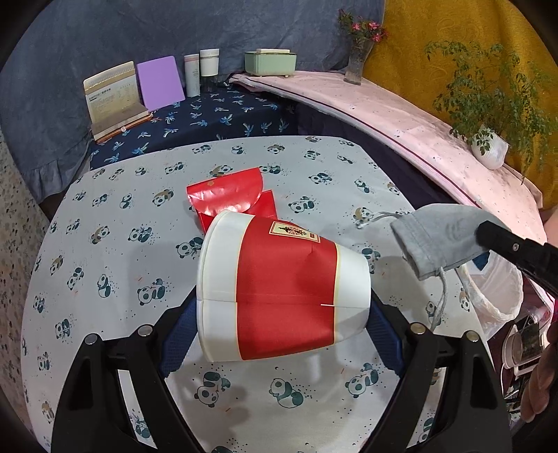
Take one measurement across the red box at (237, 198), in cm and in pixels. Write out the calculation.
True span ≈ 9.3 cm
Opposite edges: (192, 207), (271, 192)
Apparent span = √((271 − 192)² + (207 − 192)²) = 80 px
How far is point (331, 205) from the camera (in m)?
0.296
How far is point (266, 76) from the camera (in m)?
0.712
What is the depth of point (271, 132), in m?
0.721
